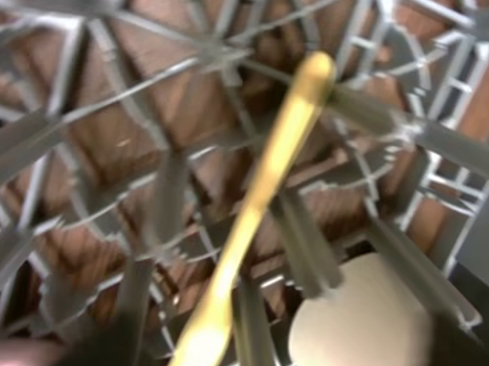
If a robot correctly reported which side of the spoon at pixel (252, 218) the white cup at pixel (359, 334) is on, what did it report, right or left?
Answer: right
On a slide of this picture viewed from its reverse side, which way from the spoon at pixel (252, 218) is the white cup at pixel (359, 334), right or left?
Answer: left
